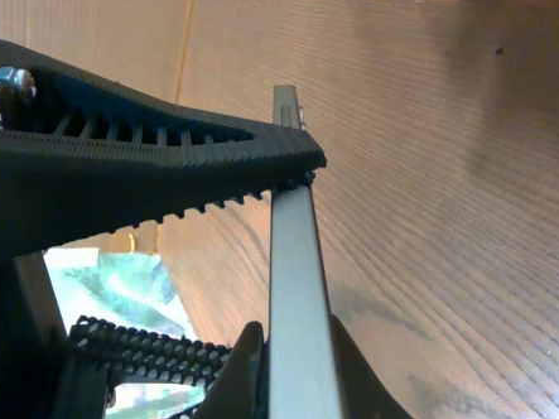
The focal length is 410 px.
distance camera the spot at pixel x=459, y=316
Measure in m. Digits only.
0.221

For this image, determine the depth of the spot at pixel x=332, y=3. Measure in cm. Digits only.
32.3

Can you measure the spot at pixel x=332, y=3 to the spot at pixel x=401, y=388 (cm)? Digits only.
28.6

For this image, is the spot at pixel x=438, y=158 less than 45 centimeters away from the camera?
yes

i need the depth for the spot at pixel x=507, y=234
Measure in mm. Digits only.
199

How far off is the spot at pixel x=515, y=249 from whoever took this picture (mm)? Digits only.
196

